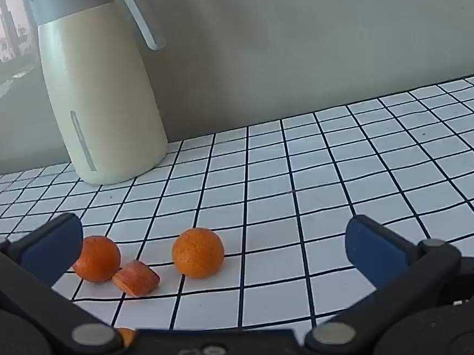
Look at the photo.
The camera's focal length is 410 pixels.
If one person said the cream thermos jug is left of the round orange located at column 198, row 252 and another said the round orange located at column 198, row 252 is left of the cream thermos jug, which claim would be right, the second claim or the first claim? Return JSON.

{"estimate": "the first claim"}

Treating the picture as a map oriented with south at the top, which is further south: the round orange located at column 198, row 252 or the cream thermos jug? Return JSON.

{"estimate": "the cream thermos jug"}

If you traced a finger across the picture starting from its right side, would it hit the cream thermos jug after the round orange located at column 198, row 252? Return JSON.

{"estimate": "yes"}

